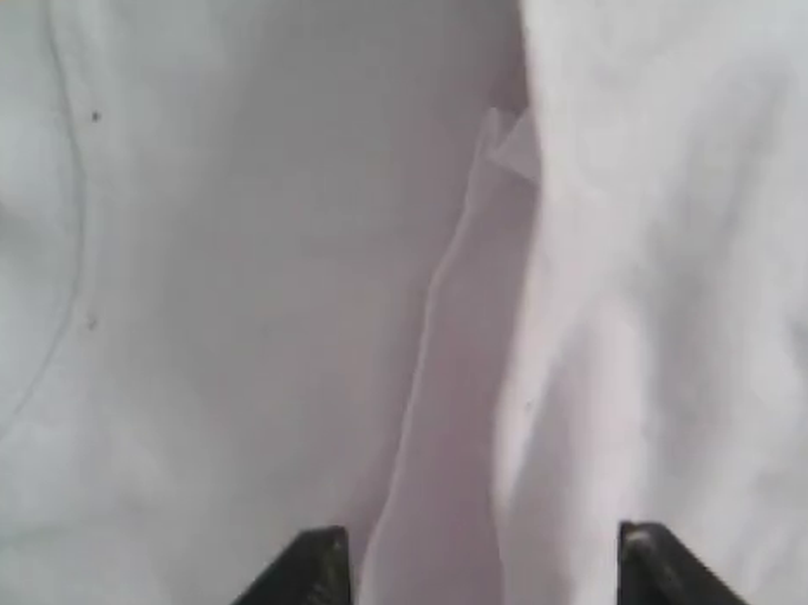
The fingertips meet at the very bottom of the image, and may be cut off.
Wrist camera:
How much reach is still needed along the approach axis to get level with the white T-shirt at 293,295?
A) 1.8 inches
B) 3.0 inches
B
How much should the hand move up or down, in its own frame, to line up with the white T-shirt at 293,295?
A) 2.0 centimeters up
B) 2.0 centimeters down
A
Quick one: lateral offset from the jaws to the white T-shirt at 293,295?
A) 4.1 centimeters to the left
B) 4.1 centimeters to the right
A
